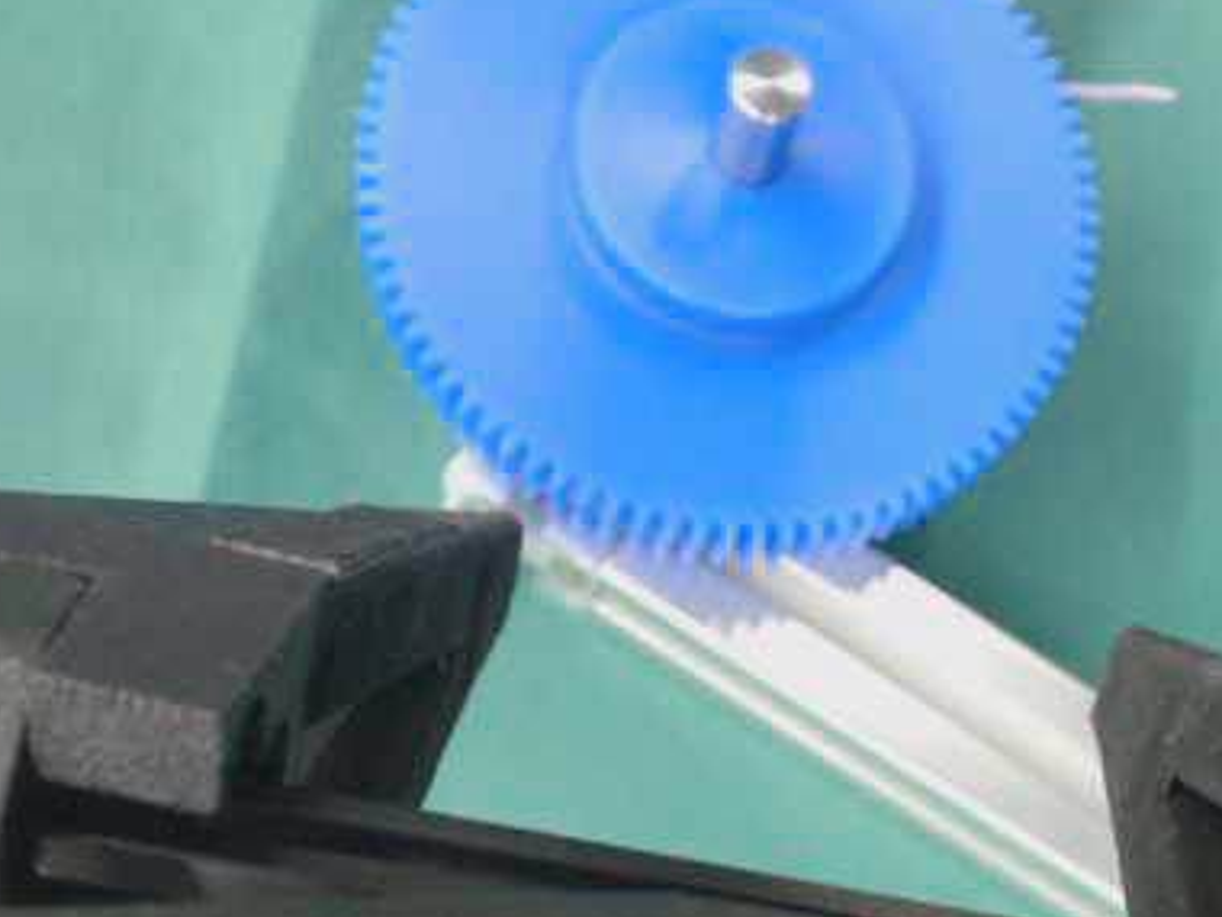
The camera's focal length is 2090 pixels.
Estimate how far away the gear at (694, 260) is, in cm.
33.1
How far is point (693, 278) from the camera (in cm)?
31.2
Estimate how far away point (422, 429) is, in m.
0.348
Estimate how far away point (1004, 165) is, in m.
0.336
